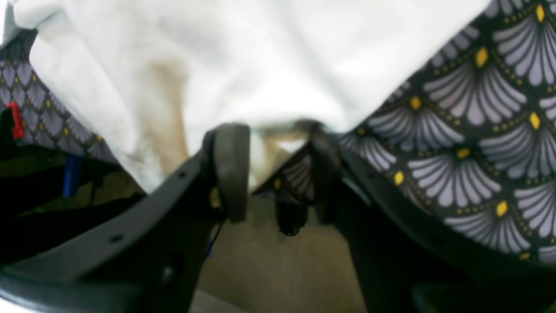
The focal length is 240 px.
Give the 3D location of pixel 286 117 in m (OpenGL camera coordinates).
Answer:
(0.003, 0.016, -0.097)

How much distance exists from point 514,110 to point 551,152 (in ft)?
0.066

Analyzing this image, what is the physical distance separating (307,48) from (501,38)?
68 millimetres

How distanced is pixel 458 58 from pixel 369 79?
3.3 cm

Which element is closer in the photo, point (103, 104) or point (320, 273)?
point (103, 104)

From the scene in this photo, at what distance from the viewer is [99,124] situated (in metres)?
0.135

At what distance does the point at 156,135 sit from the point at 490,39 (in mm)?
153

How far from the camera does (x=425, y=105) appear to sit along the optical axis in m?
0.096

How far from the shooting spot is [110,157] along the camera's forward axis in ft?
0.568

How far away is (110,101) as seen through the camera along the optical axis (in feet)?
0.422

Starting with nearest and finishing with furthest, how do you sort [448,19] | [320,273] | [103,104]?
[448,19] < [103,104] < [320,273]

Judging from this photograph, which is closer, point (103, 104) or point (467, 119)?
point (467, 119)

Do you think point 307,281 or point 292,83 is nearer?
point 292,83

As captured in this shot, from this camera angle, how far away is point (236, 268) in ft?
3.696

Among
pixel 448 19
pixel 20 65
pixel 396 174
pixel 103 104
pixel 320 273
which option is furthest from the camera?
pixel 320 273

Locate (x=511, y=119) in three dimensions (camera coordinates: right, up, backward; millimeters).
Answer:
(86, 14, -87)

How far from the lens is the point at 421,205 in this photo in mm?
105

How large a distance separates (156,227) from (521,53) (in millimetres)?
129

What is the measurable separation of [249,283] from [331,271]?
16.14 inches

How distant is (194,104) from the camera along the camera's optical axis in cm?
12.4

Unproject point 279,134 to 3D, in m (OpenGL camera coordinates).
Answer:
(0.000, 0.010, -0.104)

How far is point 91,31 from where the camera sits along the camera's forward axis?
0.116m

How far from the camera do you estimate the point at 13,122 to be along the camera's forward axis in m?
0.213
